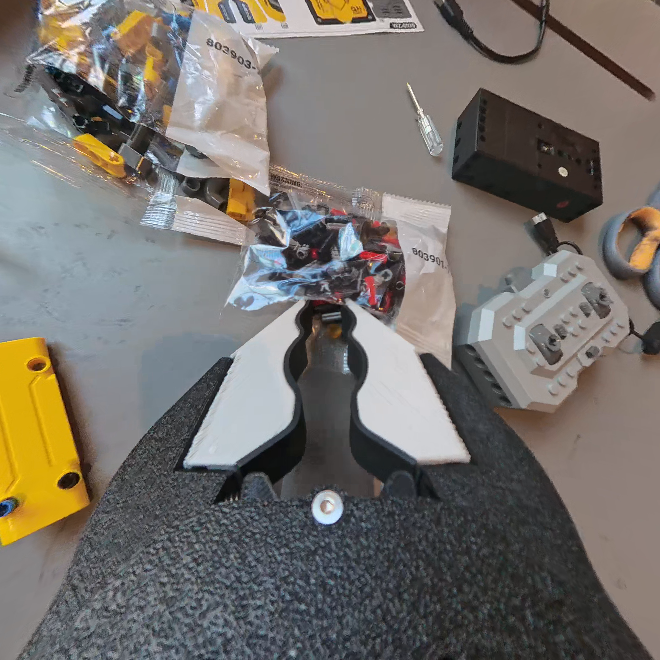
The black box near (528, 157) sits 18.7 cm from the camera.
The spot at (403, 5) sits 22.5 cm from the camera.
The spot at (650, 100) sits 28.5 cm from the camera.
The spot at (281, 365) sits 9.1 cm from the camera.
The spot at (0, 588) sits 10.4 cm from the camera.
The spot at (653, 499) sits 18.1 cm from the camera.
